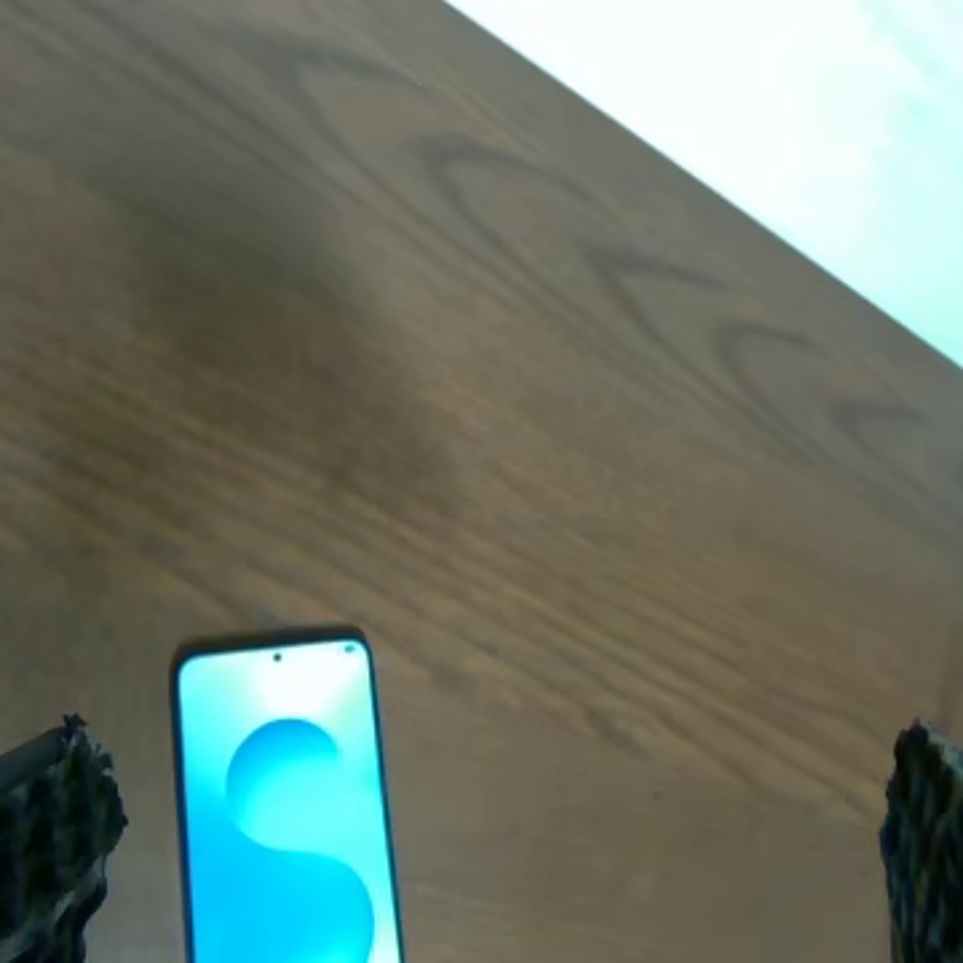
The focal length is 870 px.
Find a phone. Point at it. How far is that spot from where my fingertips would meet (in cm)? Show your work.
Where the fingertips would meet: at (501, 790), depth ~ 9.5 cm
Phone: at (274, 694), depth ~ 32.0 cm
Forward = object depth - fingertip depth = 32.0 - 9.5 = 22.5 cm
Right of the fingertips ~ -8.6 cm
Down from the fingertips ~ 4.4 cm
Straight-line distance = sqrt(forward**2 + right**2 + down**2) = sqrt(22.5**2 + (-8.6)**2 + 4.4**2) = 24.5 cm
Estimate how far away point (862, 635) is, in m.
0.518
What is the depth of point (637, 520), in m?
0.447
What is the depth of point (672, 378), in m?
0.488
